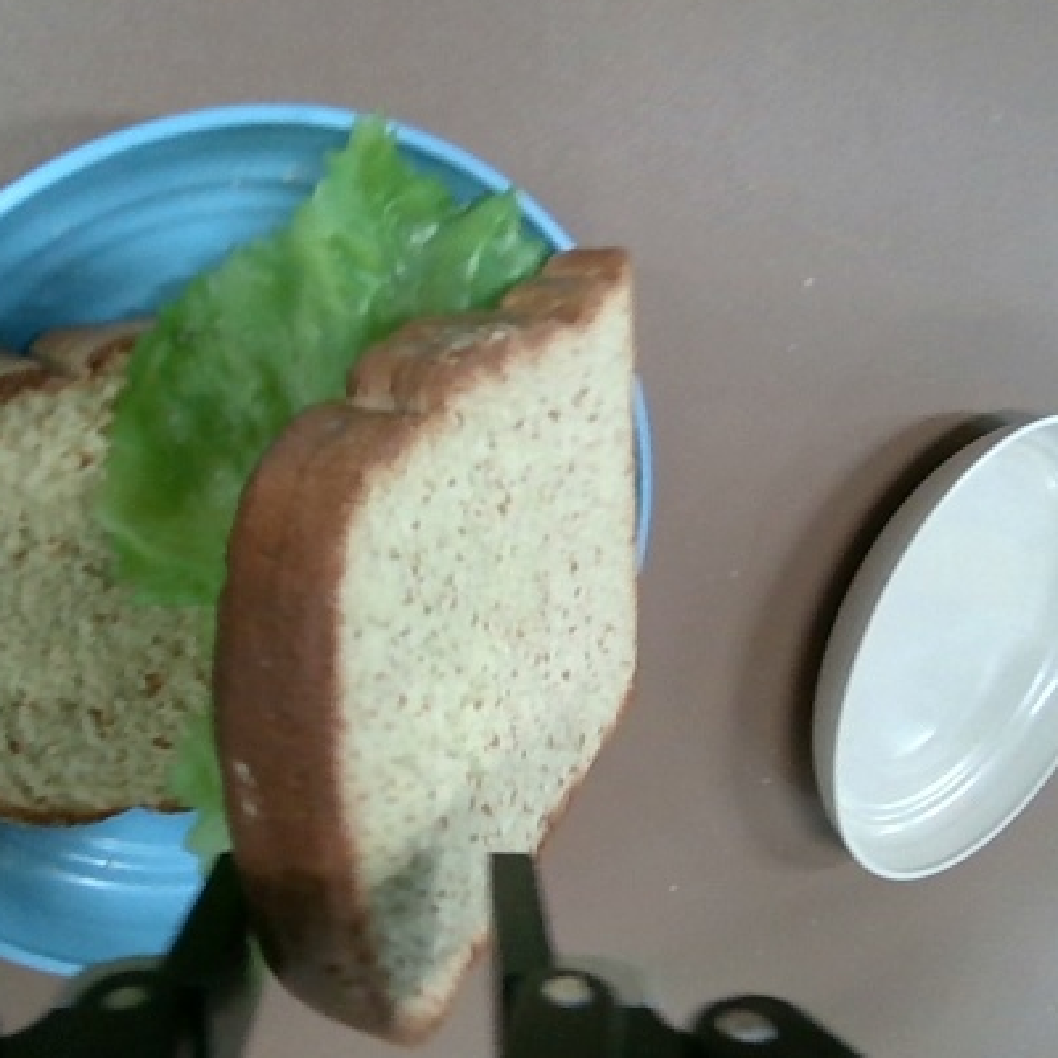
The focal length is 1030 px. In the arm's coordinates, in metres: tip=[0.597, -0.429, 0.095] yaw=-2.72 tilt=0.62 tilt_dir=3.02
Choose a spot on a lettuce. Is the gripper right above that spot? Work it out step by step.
Lettuce: pixel (263, 337)
Spot straight below the gripper: (375, 909)
Error right in the picture ≈ 0.017 m, ignoring height (the point only appears left of the landing spot because of the viewpoint)
Error up in the picture ≈ 0.078 m
Picture right, in the arm's axes = (cos(yaw), sin(yaw)) = (cos(-2.72), sin(-2.72)) = (-0.912, -0.409)
Picture up, in the arm's axes = (-sin(yaw), cos(yaw)) = (0.409, -0.912)
Move = error right × picture right + error up × picture up = 0.017 × (-0.912, -0.409) + 0.078 × (0.409, -0.912) = (0.016, -0.078) m
Target = tip + move = (0.597, -0.429) + (0.016, -0.078) = (0.613, -0.507) m
Length of the move = √(0.016² + (-0.078)²) = 0.080 m
Lined up (within 0.02 m)? 0.080 ≥ 0.02, so no
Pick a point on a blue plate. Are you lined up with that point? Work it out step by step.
Blue plate: pixel (99, 234)
Spot straight below the gripper: (375, 909)
Error right in the picture ≈ -0.007 m
Error up in the picture ≈ 0.097 m
Picture right, in the arm's axes = (cos(yaw), sin(yaw)) = (cos(-2.72), sin(-2.72)) = (-0.912, -0.409)
Picture up, in the arm's axes = (-sin(yaw), cos(yaw)) = (0.409, -0.912)
Move = error right × picture right + error up × picture up = -0.007 × (-0.912, -0.409) + 0.097 × (0.409, -0.912) = (0.046, -0.086) m
Target = tip + move = (0.597, -0.429) + (0.046, -0.086) = (0.643, -0.515) m
Length of the move = √(0.046² + (-0.086)²) = 0.098 m
Lined up (within 0.02 m)? 0.098 ≥ 0.02, so no
